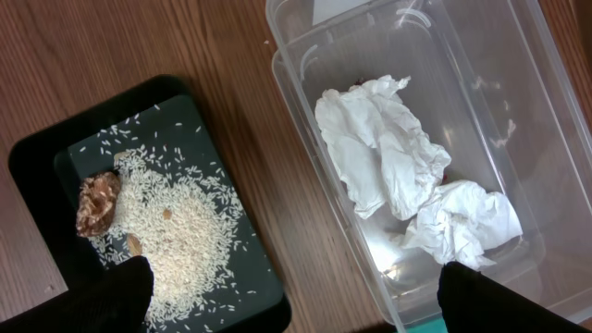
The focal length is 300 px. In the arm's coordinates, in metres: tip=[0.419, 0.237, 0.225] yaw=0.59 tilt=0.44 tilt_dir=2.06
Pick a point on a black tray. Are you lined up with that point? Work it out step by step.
Black tray: at (50, 166)
Going straight down, the gripper lands at: (286, 194)
Gap right in the image ≈ -0.248 m
Gap up in the image ≈ 0.029 m
Image right, in the arm's axes = (cos(yaw), sin(yaw)) = (cos(0.59), sin(0.59)) = (0.831, 0.556)
Image up, in the arm's axes = (-sin(yaw), cos(yaw)) = (-0.556, 0.831)
Move = gap right × image right + gap up × image up = -0.248 × (0.831, 0.556) + 0.029 × (-0.556, 0.831) = (-0.222, -0.114) m
Target = tip + move = (0.419, 0.237) + (-0.222, -0.114) = (0.197, 0.123) m
Length of the move = √((-0.222)² + (-0.114)²) = 0.250 m
Lined up (within 0.02 m)? 0.250 ≥ 0.02, so no
